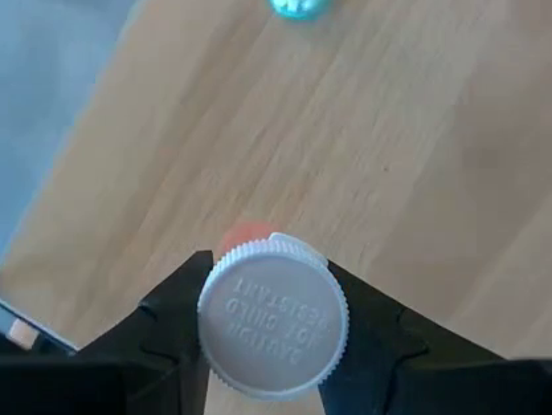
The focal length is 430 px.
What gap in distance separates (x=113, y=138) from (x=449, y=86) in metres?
0.114

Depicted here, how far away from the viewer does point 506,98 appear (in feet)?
0.476

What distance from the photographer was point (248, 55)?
14.5 cm

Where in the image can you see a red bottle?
(242, 237)

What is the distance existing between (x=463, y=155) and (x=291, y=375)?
0.103m

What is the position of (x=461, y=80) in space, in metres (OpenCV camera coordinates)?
(0.059, -0.041, 0.145)

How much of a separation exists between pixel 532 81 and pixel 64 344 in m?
0.177

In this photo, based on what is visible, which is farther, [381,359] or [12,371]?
[381,359]

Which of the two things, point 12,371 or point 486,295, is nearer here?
point 12,371

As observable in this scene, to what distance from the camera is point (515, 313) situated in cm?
14.2

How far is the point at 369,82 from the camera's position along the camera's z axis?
0.145 m

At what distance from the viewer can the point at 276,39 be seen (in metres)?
0.146

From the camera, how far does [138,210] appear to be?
0.469ft

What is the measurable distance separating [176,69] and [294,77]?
41 millimetres

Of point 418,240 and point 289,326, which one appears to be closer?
point 289,326

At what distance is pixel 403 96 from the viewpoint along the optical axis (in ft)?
0.476

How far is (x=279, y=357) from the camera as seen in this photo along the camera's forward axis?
0.070 meters

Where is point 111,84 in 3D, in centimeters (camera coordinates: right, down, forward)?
(-5.8, -4.4, 14.5)
